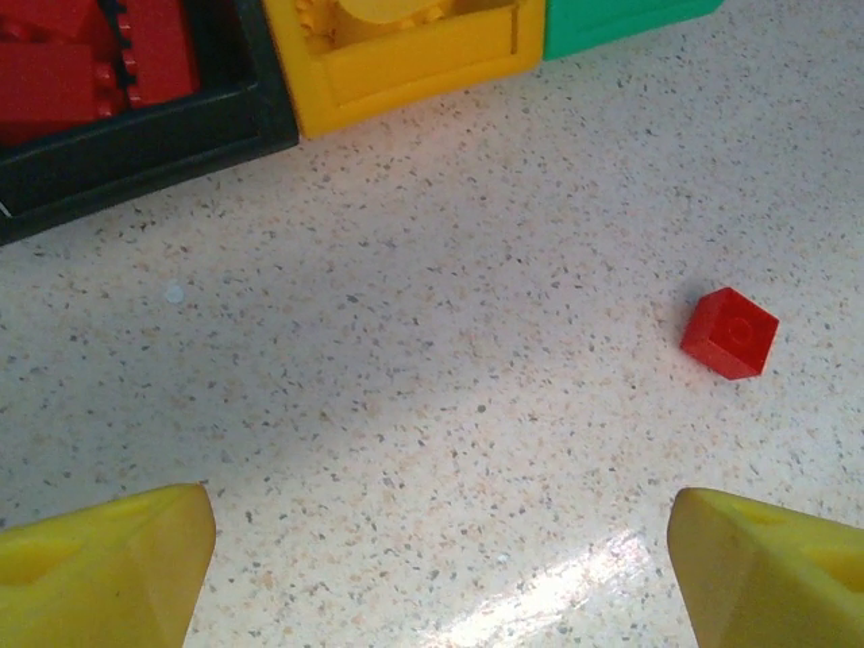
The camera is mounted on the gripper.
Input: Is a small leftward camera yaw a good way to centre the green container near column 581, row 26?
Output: No.
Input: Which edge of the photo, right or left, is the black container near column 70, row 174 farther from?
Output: Right.
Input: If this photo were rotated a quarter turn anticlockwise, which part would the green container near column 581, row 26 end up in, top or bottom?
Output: Top.
